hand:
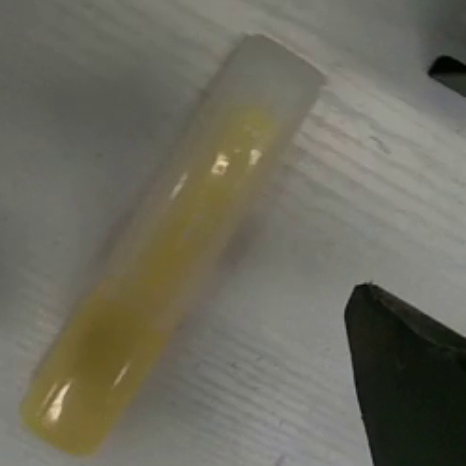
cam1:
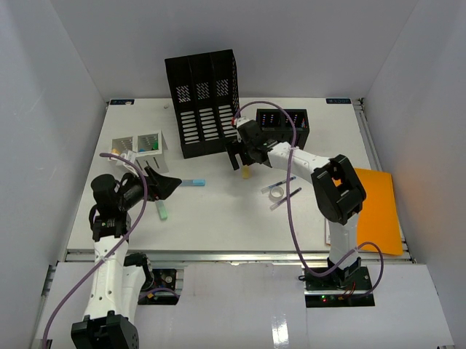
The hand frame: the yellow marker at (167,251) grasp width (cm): 2.4
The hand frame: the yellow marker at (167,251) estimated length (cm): 11.4
